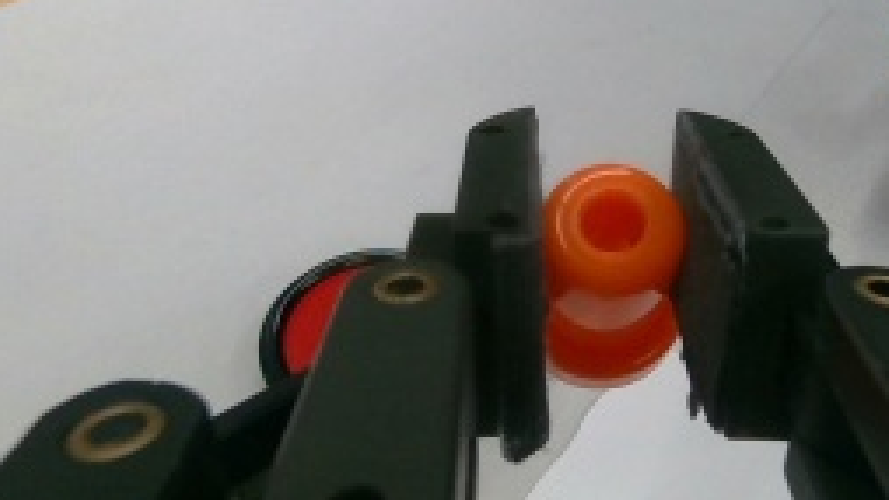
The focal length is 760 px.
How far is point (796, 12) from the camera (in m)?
0.435
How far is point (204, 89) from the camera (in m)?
0.314
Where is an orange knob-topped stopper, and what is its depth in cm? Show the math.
Location: (610, 215)
Edge pixels: (612, 165), (618, 382)
Apparent span = √((618 - 612)² + (382 - 165)²) = 217 px
Real span ≈ 3.0 cm
Depth = focal length × real span / apparent span = 760 × 3.0 / 217 = 10.5 cm
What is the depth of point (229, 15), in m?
0.353
